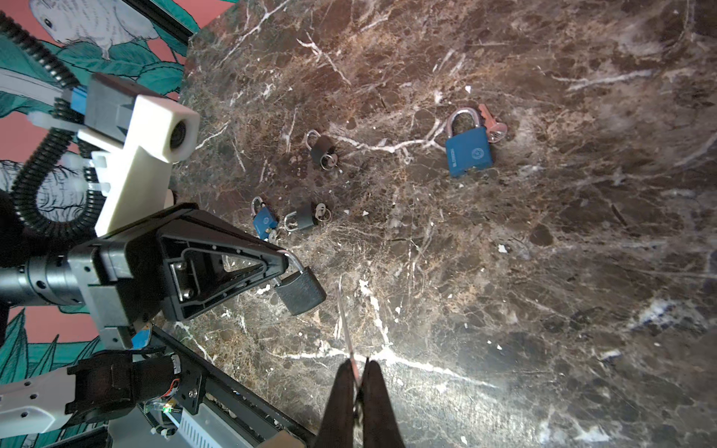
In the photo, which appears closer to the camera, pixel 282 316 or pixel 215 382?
pixel 282 316

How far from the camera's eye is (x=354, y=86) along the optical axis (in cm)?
34.5

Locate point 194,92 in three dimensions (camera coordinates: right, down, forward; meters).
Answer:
(-0.406, -0.331, 0.630)

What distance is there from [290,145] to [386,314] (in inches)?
11.23

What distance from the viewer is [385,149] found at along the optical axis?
0.304m

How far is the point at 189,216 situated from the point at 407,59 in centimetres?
28.8

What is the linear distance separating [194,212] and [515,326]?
0.894 ft

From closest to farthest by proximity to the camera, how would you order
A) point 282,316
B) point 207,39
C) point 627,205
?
1. point 627,205
2. point 282,316
3. point 207,39

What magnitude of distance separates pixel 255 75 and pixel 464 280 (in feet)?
1.658

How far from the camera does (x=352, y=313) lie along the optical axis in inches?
11.66

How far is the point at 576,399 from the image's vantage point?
0.184 meters

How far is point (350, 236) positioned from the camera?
0.314 metres

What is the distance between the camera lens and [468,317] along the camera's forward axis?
230 millimetres

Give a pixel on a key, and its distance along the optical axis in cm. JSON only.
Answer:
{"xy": [344, 318], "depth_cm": 29.5}

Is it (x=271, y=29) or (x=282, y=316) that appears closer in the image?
(x=282, y=316)

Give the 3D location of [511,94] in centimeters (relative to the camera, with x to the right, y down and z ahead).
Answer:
(14.7, -12.2, 23.6)

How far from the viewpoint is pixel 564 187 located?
0.675ft

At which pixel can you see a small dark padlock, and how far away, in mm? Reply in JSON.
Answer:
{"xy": [300, 291], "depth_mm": 194}

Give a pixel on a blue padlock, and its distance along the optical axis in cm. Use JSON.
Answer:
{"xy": [467, 151], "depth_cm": 23.7}

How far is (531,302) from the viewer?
0.207 m
